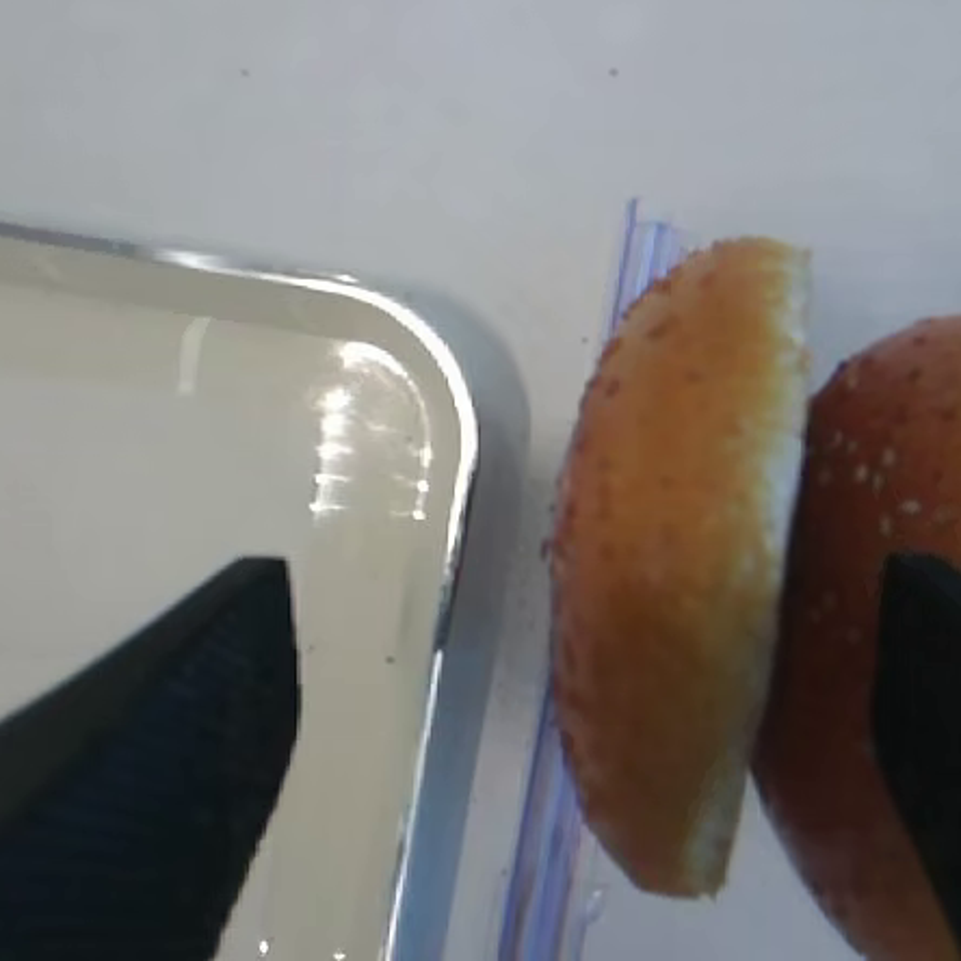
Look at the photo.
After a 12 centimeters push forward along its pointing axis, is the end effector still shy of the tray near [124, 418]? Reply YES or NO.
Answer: NO
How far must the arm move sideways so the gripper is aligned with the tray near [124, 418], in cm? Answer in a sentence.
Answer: The side-to-side move that centers the gripper on the tray near [124, 418] is 9.0 centimeters left.
